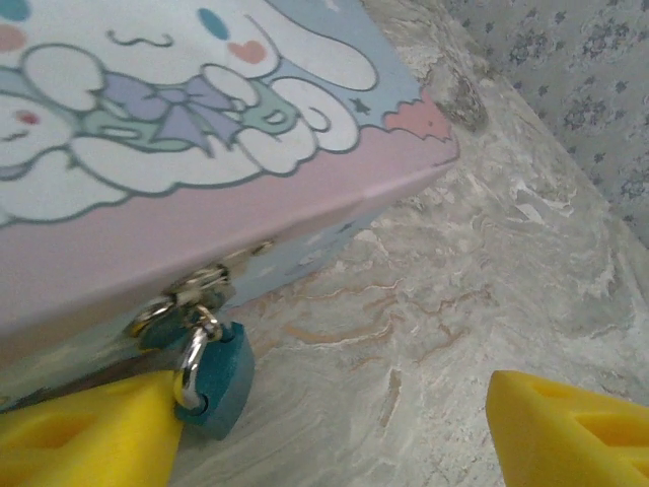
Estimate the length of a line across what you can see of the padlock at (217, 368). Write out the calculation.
Actual span ≈ 2.4 cm
Opposite edges: (197, 425), (234, 323)
Span in pixels = √((234 − 197)² + (425 − 323)²) = 109 px
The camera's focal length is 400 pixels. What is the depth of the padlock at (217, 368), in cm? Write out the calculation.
Depth = focal length × actual span ÷ span in pixels = 400 × 2.4 ÷ 109 = 8.8 cm
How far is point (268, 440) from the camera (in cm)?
11.9
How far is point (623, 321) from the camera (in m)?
0.32
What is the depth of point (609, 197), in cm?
52.9
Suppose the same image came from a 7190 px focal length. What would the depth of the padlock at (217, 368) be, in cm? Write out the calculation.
Depth = focal length × actual span ÷ span in pixels = 7190 × 2.4 ÷ 109 = 158.3 cm
